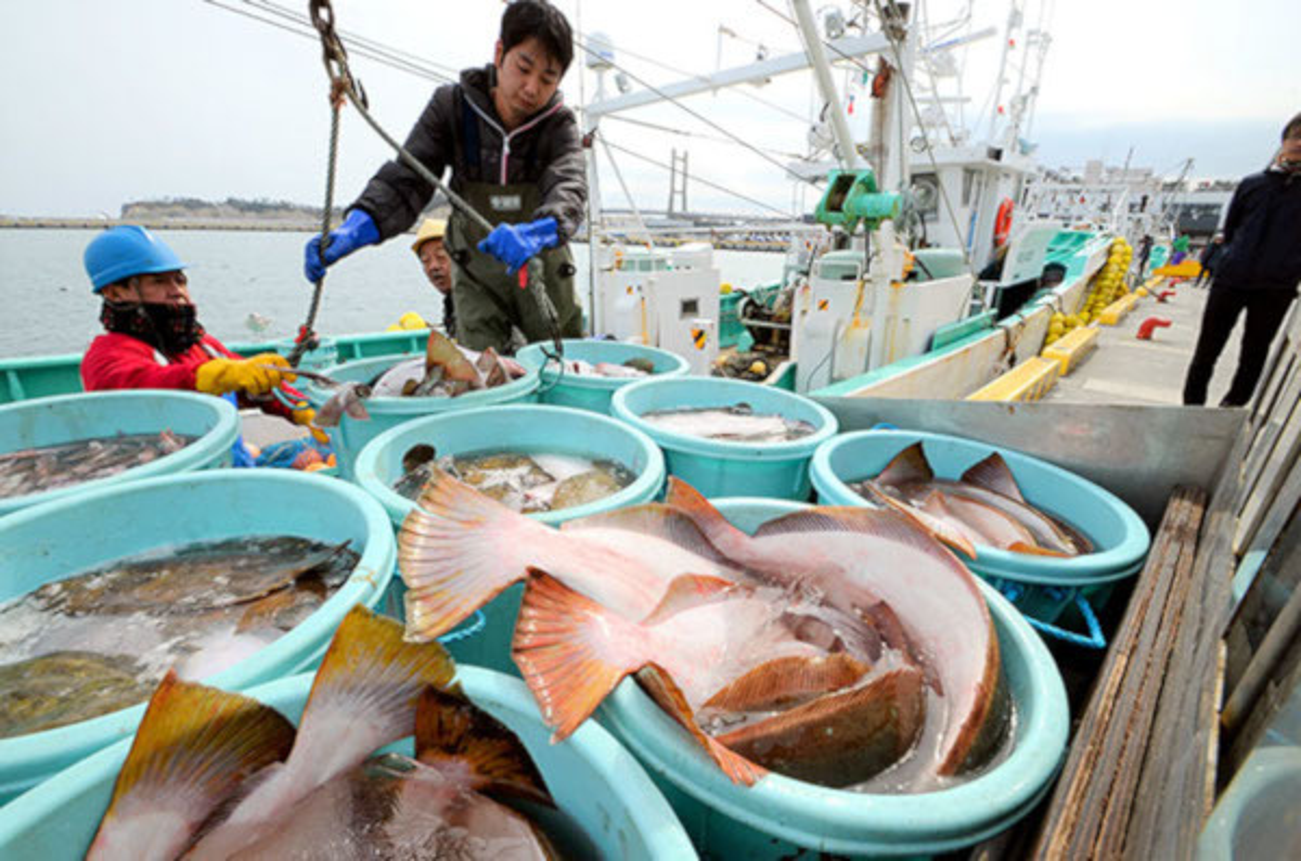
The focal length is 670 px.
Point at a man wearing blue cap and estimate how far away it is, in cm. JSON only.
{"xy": [165, 330], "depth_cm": 194.5}
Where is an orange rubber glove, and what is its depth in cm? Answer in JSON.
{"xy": [243, 374], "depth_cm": 176.8}
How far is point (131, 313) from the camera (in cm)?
186.4
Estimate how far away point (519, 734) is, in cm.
86.3
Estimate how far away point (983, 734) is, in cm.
90.7
